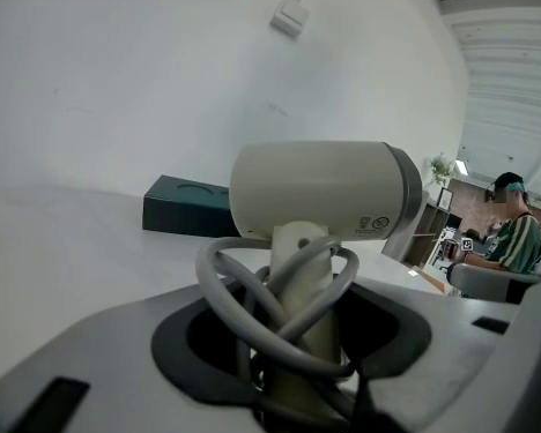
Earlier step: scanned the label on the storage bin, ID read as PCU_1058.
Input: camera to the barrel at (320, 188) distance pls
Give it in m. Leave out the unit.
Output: 0.098
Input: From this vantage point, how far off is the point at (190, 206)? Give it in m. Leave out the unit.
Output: 0.319
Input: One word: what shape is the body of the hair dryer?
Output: cylindrical
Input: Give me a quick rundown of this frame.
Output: A cream hair dryer with its grey cord wrapped around the handle stands close to the camera on a white surface, with a dark green object behind it and a person in a cap off to the right.
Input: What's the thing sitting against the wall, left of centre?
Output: a dark green box-like object
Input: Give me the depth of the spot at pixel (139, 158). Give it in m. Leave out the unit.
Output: 0.360
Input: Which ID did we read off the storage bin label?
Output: PCU_1058
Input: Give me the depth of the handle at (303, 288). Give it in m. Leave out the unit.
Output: 0.095
